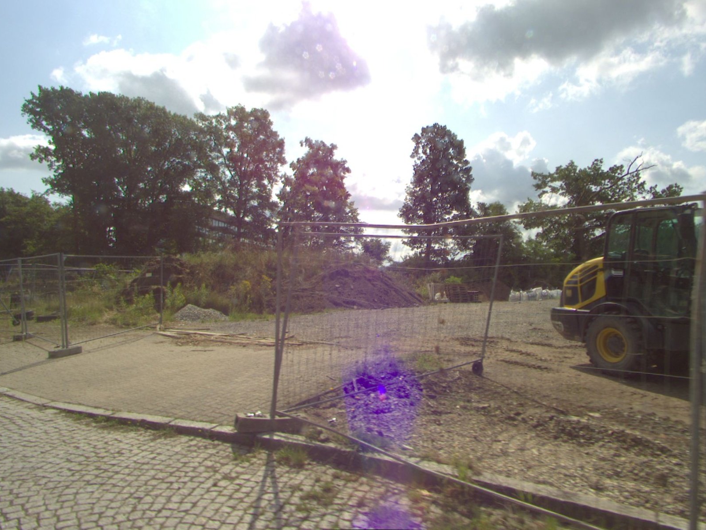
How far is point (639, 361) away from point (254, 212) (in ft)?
187

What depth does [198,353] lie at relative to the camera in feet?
27.5

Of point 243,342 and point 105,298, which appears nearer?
point 243,342

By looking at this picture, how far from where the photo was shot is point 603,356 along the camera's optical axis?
21.7 ft

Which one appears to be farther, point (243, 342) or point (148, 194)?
point (148, 194)

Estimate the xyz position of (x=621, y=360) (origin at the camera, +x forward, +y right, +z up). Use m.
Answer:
(6.40, 4.07, -1.39)

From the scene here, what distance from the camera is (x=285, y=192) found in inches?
2698

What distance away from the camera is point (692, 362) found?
6644mm

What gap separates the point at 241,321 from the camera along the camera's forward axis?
14.2 m

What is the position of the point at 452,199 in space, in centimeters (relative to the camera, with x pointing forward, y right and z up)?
(5542, 1285, 810)

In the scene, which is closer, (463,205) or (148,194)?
(463,205)

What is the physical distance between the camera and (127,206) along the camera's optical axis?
64.3 metres

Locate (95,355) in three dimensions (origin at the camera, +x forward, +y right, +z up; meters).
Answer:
(8.51, -4.94, -1.68)

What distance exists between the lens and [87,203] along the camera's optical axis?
70.3 meters

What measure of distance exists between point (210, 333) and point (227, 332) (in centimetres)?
62

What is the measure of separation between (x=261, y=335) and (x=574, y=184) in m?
60.0

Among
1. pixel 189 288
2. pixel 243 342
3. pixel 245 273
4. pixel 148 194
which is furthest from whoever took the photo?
pixel 148 194

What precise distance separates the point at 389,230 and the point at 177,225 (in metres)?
63.7

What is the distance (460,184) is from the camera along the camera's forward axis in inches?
2267

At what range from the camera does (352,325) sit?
12.5 metres

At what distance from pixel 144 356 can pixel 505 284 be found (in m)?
39.8

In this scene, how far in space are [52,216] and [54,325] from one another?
69.1 meters

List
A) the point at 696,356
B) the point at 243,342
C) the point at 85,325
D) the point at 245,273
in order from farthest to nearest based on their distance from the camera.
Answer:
1. the point at 245,273
2. the point at 85,325
3. the point at 243,342
4. the point at 696,356
